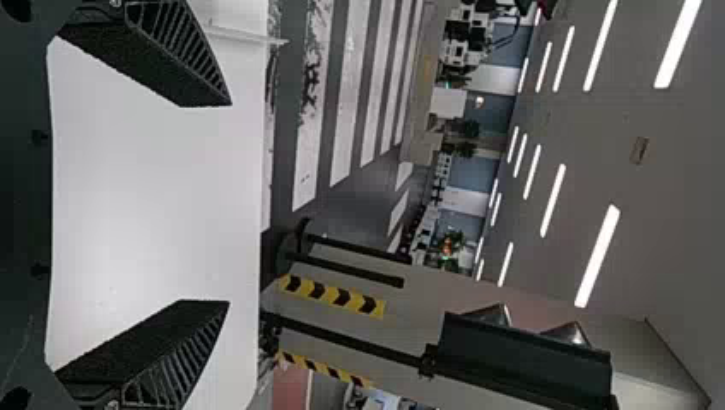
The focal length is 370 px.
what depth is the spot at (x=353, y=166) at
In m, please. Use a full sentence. From the viewpoint of this photo, the spot at (x=353, y=166) is 3.93m away.
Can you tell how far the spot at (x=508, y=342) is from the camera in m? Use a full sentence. The depth at the spot at (x=508, y=342) is 1.65m.
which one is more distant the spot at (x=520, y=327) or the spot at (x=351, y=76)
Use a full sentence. Between the spot at (x=520, y=327) and the spot at (x=351, y=76), the object deeper in the scene is the spot at (x=351, y=76).
